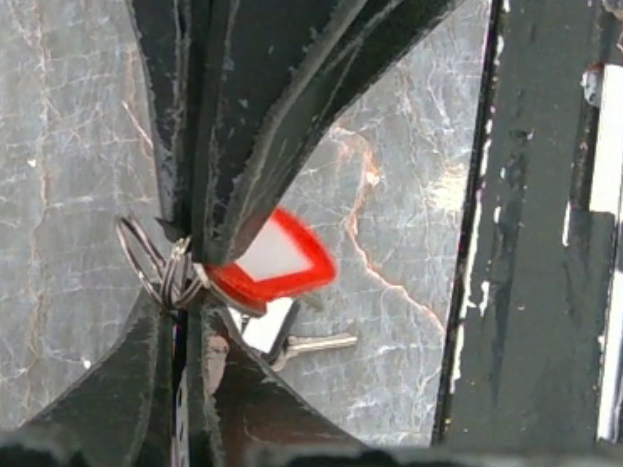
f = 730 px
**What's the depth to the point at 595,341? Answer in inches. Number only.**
13

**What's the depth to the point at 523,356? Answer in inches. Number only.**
13

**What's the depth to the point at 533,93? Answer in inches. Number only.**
14

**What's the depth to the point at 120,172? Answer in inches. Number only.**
14

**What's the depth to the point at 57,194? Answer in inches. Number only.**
14

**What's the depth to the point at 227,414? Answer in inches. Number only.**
3

